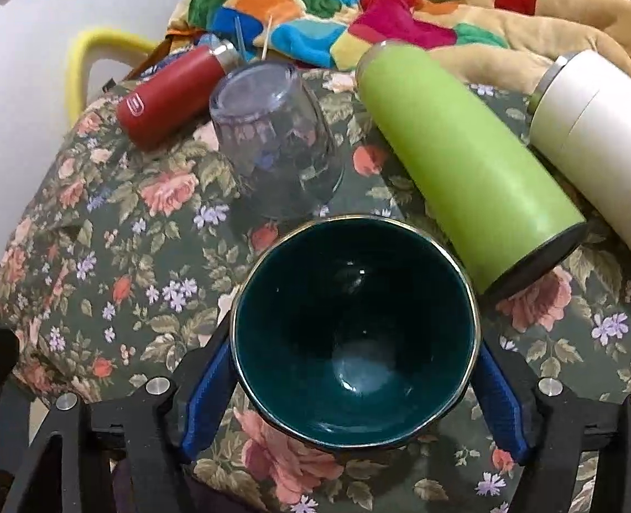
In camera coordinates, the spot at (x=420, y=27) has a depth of 437 mm.
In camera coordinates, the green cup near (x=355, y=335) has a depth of 141 mm.
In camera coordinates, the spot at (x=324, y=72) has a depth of 282 mm.
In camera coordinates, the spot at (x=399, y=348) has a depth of 134 mm.
